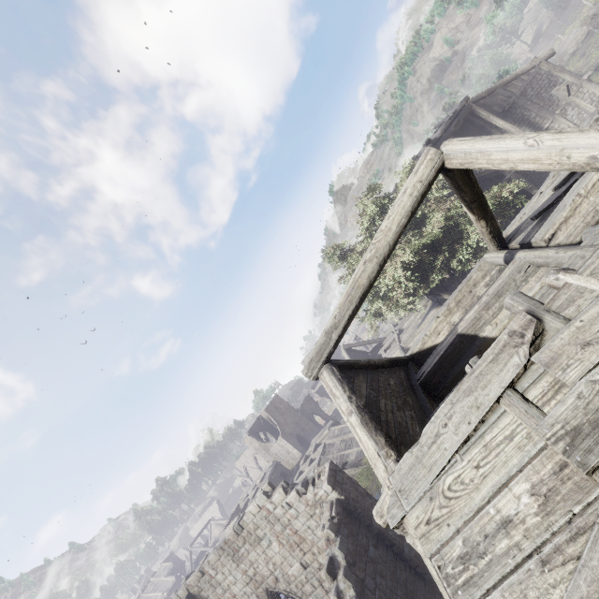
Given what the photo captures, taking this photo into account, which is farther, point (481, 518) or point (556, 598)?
point (481, 518)

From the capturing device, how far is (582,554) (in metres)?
2.20

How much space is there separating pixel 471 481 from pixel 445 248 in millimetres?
14740

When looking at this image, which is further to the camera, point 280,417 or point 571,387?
point 280,417

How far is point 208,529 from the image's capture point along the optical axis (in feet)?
208

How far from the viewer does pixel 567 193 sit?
699 cm

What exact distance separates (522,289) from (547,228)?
57.7 inches

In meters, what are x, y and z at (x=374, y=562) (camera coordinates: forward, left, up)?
(10.22, -2.57, -8.99)

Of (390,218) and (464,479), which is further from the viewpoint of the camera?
(390,218)

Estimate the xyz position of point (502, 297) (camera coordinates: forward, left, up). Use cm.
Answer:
(727, -492, 6)

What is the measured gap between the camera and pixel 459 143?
15.9 ft

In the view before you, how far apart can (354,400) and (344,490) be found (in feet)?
27.9

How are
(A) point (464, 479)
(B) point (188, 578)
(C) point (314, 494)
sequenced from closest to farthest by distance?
(A) point (464, 479) → (C) point (314, 494) → (B) point (188, 578)

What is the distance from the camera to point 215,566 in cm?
1373

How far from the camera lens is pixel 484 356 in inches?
137

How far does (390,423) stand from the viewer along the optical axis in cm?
556

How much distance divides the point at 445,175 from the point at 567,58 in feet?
211

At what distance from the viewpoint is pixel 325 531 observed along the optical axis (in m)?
10.2

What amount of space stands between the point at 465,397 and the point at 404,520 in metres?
1.70

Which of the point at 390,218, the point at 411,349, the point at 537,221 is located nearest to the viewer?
the point at 390,218

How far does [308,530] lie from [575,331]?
13327 mm

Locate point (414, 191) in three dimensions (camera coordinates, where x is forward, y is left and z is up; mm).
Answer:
(5348, -2047, 1930)

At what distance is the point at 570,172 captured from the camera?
25.0ft
